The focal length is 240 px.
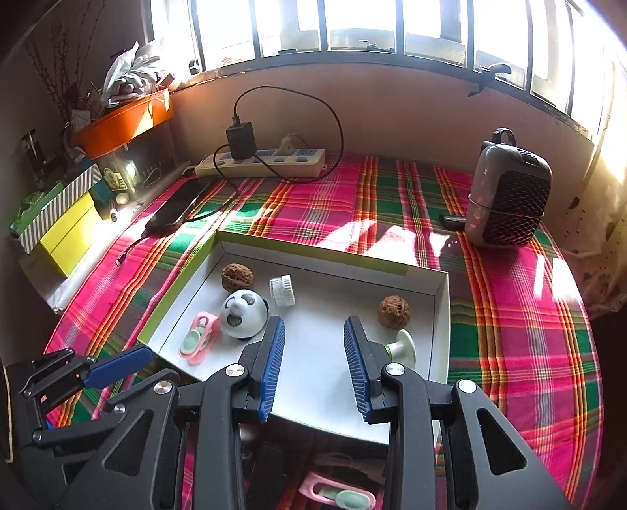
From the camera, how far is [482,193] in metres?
0.217

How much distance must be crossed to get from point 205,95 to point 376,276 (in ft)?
1.751

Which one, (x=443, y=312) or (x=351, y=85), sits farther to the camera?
(x=351, y=85)

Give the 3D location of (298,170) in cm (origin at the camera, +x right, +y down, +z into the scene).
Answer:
(-2.5, -14.2, 39.3)

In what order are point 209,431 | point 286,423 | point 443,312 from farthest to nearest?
1. point 443,312
2. point 286,423
3. point 209,431

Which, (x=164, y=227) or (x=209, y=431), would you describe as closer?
(x=209, y=431)

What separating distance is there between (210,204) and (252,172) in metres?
0.101

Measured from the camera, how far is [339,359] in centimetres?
18.2

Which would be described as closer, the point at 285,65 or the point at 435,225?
the point at 435,225

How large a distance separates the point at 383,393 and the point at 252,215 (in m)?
0.293

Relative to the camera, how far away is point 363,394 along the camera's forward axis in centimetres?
7.1

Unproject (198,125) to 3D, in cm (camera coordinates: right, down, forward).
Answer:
(-27.7, -31.7, 48.2)

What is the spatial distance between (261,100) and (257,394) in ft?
1.707

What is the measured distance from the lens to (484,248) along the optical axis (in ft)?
0.849

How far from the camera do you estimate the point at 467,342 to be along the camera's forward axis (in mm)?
179

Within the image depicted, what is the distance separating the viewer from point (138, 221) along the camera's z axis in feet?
1.169

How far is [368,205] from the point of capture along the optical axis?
333 mm

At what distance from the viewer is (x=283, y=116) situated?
0.444 metres

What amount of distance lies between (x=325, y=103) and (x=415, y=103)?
0.175 meters

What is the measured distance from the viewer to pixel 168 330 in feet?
0.651

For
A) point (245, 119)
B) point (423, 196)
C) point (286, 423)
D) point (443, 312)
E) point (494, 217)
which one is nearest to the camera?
point (286, 423)

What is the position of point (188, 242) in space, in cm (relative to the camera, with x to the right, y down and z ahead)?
(-17.0, -1.8, 30.1)

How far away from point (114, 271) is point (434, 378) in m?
0.415
